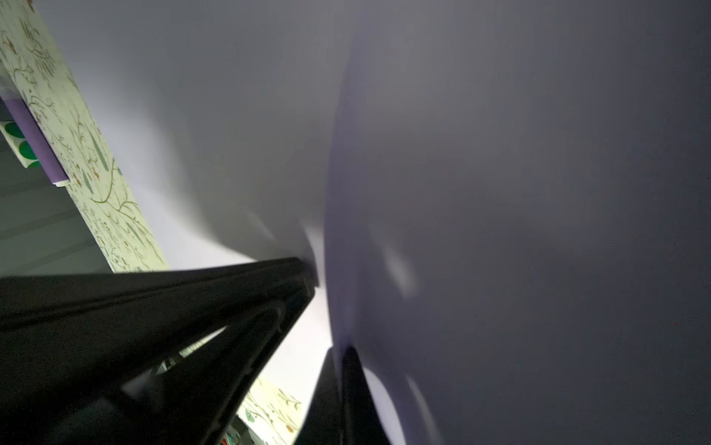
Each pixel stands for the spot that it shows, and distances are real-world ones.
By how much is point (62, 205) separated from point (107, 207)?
25.6 centimetres

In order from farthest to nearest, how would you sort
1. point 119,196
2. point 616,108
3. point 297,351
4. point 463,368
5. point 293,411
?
point 119,196 → point 293,411 → point 297,351 → point 463,368 → point 616,108

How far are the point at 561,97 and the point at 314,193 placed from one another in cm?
5.8

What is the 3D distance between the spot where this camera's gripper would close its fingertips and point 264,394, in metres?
0.134

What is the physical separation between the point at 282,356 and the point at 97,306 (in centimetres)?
10.7

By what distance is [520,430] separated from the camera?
0.065m

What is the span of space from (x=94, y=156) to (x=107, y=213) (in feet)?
0.301

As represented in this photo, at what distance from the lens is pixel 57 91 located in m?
0.191

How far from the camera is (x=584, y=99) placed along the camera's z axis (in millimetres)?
37

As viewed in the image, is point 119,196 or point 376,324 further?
point 119,196

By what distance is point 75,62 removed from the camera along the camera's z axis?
133 millimetres

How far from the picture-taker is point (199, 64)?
76 mm

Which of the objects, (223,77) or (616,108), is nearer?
(616,108)

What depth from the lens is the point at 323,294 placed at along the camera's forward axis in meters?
0.096

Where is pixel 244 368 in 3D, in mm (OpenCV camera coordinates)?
(-31, 44, 77)

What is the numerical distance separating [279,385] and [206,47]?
173 millimetres

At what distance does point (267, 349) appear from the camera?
8.3 cm

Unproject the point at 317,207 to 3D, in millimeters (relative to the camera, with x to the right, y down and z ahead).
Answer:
(-9, -3, 79)

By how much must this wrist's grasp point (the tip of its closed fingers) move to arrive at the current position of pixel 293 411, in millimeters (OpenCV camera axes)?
(-35, 70, 72)

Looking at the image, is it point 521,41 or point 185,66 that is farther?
point 185,66

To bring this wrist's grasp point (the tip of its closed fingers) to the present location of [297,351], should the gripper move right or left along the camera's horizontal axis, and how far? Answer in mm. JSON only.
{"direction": "left", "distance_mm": 25}

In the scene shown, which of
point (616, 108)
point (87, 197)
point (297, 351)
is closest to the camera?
point (616, 108)

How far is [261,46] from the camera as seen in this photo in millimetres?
63

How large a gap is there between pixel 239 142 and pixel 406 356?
0.278ft

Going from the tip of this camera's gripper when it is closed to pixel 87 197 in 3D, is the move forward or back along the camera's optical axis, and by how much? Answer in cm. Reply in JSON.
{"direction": "forward", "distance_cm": 20.3}

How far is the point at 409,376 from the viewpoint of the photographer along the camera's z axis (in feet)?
0.268

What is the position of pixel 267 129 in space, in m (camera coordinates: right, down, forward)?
(-0.023, -0.025, 0.074)
